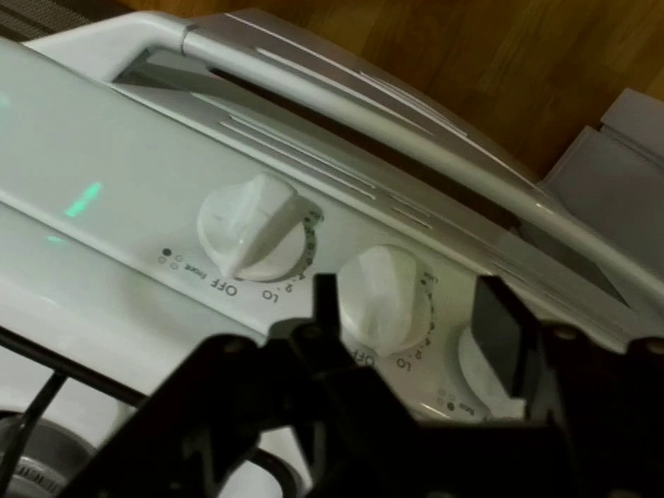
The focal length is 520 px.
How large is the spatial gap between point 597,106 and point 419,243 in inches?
35.38

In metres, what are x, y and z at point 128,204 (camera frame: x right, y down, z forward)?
(-0.090, -0.020, 0.226)

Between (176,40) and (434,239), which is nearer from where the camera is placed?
(176,40)

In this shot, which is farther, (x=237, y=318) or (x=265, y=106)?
(x=265, y=106)

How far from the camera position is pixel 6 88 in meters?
0.23

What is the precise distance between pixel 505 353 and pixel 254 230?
110mm

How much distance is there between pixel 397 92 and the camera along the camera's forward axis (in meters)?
0.78

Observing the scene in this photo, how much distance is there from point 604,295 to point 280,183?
330 millimetres

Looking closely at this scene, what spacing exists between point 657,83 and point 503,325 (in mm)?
1068

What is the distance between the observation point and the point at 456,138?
722 mm

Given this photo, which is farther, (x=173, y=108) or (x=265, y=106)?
(x=265, y=106)

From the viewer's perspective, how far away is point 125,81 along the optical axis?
0.31 metres

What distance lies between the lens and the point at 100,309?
201 millimetres

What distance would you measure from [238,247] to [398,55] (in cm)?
89.6

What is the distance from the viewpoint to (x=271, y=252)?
0.23 m

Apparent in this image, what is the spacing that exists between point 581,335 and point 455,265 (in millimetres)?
170

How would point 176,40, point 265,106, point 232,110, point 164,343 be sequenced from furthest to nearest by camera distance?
point 265,106
point 232,110
point 176,40
point 164,343

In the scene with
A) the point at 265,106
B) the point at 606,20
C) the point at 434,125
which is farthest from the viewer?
the point at 606,20

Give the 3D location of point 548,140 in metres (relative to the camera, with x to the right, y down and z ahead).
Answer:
(0.429, -0.215, 1.056)

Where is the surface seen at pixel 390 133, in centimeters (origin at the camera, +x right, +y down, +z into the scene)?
(3.4, -6.8, 30.7)

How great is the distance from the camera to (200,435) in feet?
0.30

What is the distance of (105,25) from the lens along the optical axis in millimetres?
289

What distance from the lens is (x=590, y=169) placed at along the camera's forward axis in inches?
36.54
